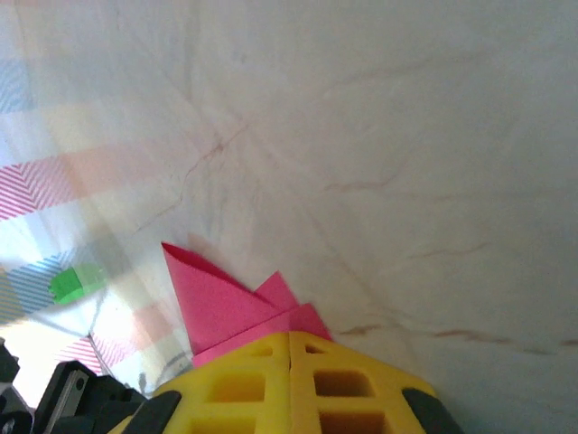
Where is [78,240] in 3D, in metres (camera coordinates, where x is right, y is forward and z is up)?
(-0.198, 0.337, -0.022)

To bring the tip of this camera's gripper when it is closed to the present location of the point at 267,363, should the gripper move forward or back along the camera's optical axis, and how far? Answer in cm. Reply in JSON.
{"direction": "back", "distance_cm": 2.0}

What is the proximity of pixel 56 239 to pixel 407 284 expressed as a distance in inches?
21.42

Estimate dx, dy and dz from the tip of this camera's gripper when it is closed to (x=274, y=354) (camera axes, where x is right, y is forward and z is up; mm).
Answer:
(-4, -16, 5)

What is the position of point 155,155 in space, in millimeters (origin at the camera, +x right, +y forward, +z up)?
(-45, 123, 22)

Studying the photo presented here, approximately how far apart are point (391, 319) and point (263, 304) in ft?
0.137

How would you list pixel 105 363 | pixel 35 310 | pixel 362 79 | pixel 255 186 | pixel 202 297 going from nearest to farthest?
pixel 362 79 < pixel 255 186 < pixel 202 297 < pixel 105 363 < pixel 35 310

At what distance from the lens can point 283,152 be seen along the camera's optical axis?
0.238 feet

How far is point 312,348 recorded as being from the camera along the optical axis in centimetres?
8.1

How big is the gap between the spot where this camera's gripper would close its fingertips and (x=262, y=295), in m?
0.017

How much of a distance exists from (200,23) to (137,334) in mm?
252

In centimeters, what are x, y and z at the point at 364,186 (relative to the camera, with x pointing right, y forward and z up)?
(1.3, 6.0, 0.5)

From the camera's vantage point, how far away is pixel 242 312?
0.107 meters

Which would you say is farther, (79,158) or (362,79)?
(79,158)

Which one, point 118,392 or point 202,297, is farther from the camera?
point 118,392

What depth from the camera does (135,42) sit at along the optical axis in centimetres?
10.6

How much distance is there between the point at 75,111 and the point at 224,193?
0.448 feet

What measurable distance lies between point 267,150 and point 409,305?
4.2cm

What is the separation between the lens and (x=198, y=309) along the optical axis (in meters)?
0.125

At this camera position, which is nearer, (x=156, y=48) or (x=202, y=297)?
(x=156, y=48)

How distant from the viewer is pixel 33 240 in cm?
63.8

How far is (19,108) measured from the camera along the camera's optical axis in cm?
33.0

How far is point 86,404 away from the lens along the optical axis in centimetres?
19.6

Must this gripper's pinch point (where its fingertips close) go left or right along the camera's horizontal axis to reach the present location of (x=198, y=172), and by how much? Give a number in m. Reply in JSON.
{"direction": "left", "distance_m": 0.027}

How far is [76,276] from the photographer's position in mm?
453

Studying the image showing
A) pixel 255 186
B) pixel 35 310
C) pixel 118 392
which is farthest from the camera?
pixel 35 310
